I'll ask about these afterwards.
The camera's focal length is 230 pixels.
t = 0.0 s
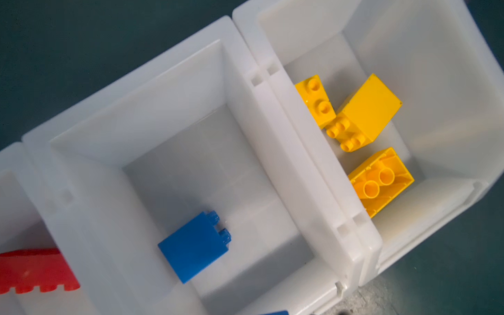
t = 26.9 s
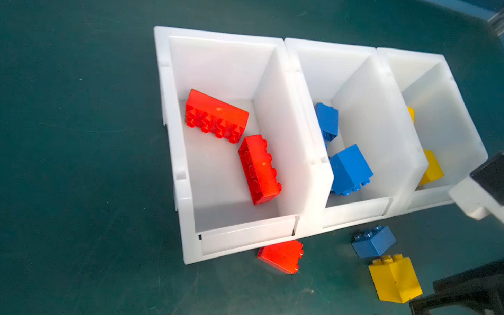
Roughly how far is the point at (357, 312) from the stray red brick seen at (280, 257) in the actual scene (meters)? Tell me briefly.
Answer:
About 0.111 metres, straight-line.
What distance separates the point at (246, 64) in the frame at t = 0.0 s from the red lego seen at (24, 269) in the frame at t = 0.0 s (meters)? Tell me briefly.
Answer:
0.196 metres or so.
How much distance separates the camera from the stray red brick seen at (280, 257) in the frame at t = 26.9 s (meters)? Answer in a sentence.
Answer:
The depth is 0.223 metres.
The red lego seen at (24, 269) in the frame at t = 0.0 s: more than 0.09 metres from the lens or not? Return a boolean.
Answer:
true
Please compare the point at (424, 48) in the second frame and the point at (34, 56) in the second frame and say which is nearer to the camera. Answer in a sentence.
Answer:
The point at (34, 56) in the second frame is in front.
